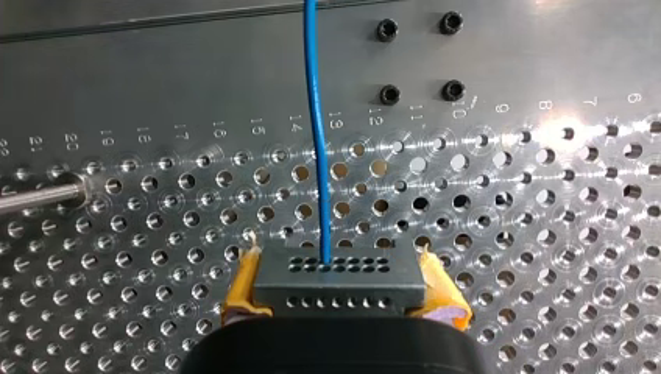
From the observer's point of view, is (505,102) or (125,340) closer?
(505,102)

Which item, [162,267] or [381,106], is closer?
[381,106]

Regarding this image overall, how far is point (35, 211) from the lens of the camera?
0.837 feet

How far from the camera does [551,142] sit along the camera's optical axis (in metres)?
0.226

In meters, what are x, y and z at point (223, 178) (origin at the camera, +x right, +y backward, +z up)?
(-0.057, -0.245, 0.011)

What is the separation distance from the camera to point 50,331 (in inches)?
10.46

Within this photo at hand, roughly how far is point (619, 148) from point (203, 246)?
213 millimetres

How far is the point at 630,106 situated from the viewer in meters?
0.221

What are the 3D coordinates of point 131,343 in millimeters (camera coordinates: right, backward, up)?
(-112, -263, -80)

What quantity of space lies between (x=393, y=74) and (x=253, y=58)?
0.228 ft

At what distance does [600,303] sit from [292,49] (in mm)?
199

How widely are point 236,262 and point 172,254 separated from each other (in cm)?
3.5

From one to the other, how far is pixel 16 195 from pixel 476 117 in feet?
0.697

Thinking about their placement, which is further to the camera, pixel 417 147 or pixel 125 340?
pixel 125 340

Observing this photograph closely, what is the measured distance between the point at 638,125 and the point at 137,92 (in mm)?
245

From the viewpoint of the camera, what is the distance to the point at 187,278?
0.254 meters

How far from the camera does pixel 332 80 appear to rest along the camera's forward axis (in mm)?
231

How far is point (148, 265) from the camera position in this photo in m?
0.255

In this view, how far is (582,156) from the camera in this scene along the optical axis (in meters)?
0.226

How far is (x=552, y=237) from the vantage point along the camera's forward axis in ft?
0.770

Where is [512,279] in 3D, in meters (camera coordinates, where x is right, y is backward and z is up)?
(0.092, -0.241, -0.041)
